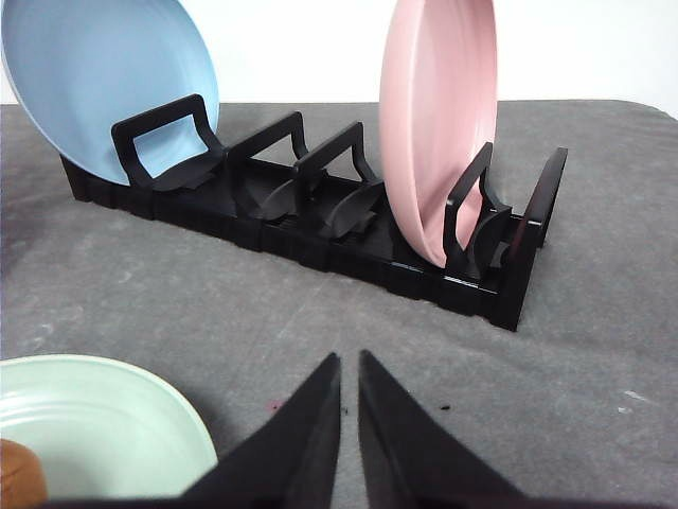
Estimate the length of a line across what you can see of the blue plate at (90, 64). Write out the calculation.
Physical size ≈ 18.6 cm
Opposite edges: (15, 92), (217, 92)
Size in pixels = 217 − 15 = 202 px
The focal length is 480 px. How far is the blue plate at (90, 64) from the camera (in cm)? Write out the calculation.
Distance from the camera = focal length × physical size / size in pixels = 480 × 18.6 / 202 = 44.2 cm
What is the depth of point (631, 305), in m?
0.323
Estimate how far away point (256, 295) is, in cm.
33.1
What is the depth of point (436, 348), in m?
0.290
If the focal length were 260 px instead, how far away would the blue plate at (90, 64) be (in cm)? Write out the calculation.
Distance from the camera = focal length × physical size / size in pixels = 260 × 18.6 / 202 = 23.9 cm
